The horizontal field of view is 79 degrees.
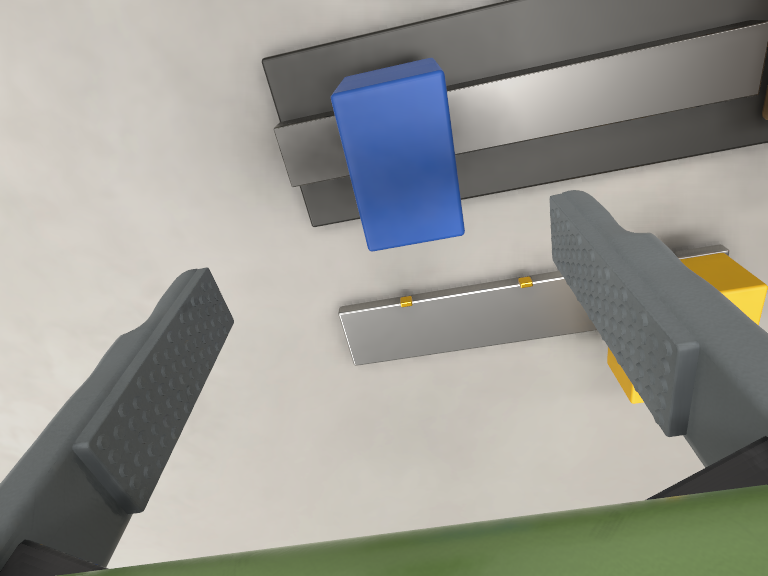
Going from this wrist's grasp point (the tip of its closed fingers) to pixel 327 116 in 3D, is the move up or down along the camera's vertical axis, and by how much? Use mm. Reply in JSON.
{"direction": "up", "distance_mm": 84}

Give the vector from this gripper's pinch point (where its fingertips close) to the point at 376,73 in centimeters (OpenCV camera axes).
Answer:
(-0.2, -8.9, 6.5)

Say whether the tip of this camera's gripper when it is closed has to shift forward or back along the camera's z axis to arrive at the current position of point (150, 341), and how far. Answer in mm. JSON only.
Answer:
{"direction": "back", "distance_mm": 31}

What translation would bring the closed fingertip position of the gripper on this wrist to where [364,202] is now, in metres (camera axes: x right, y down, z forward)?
(-0.007, -0.030, 0.057)

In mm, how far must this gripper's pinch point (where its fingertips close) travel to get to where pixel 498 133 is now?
144

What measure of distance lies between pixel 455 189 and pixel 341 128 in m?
0.054

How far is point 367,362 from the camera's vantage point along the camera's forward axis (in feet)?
1.156

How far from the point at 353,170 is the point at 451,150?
41 millimetres

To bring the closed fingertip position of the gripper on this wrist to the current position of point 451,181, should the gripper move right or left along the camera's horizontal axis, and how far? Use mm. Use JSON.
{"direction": "right", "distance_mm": 30}

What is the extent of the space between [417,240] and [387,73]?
73mm

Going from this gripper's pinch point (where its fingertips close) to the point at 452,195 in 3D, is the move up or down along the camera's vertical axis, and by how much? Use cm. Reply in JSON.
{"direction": "up", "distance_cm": 3.2}

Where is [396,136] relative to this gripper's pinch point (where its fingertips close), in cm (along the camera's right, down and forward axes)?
(0.6, -5.4, 4.3)

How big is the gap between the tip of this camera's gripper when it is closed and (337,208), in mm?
154

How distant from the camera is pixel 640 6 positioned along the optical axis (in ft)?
0.767

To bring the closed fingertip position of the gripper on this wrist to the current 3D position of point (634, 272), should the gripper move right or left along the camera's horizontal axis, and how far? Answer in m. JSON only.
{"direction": "right", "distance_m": 0.052}

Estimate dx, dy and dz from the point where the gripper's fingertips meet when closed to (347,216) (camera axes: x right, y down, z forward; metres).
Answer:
(-0.022, -0.037, 0.149)

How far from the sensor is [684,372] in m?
0.077

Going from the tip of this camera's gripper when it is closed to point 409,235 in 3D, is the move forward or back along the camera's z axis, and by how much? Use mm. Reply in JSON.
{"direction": "forward", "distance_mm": 65}

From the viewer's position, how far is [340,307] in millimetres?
336

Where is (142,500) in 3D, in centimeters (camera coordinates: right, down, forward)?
(-5.1, 4.5, 9.9)
